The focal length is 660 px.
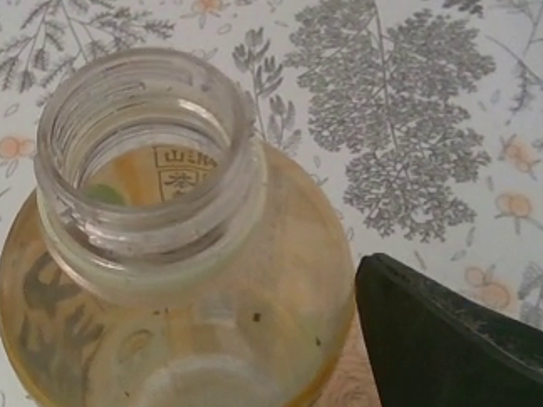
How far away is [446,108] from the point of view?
1.141ft

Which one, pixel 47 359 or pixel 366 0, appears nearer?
pixel 47 359

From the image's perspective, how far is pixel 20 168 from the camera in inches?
12.45

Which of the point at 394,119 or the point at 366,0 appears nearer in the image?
the point at 394,119

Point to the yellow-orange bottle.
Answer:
(144,354)

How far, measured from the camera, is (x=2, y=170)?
315 mm

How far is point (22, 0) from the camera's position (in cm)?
37.5

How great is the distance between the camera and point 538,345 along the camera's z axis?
0.10 m

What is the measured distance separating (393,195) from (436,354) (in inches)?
8.45

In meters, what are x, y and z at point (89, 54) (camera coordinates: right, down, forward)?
(-0.101, -0.083, 0.355)

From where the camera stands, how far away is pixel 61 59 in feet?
1.16

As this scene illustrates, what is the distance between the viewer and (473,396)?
0.10 meters

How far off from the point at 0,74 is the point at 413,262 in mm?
236

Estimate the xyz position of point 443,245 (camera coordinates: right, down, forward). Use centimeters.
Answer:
(7.5, 1.8, 30.9)

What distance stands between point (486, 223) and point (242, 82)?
0.14 m

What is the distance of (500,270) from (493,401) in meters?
0.22

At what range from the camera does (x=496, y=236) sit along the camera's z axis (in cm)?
31.3

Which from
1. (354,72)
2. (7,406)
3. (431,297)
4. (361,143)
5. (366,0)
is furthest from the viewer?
(366,0)
